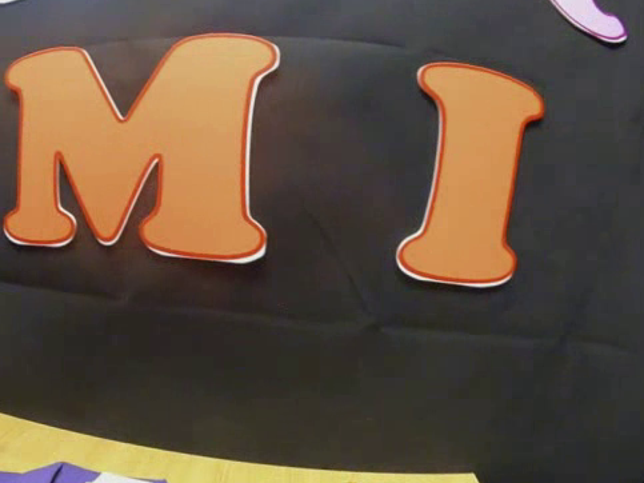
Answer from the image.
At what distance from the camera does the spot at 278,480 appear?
Its depth is about 0.570 m.
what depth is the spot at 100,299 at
The depth is 0.502 m.
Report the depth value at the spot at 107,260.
Roughly 0.485 m from the viewpoint.
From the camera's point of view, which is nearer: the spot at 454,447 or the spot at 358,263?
The spot at 358,263 is the nearer one.
